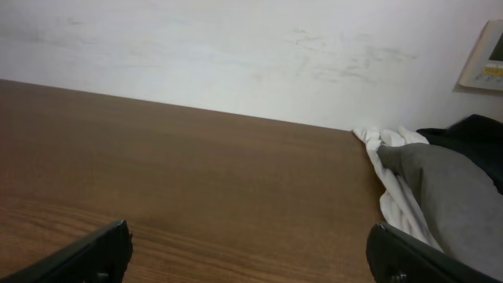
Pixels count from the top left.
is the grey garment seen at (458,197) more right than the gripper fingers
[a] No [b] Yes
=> b
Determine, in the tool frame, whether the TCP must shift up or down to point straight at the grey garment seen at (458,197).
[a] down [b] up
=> a
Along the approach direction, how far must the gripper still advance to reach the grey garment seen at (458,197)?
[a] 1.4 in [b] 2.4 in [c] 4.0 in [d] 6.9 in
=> d
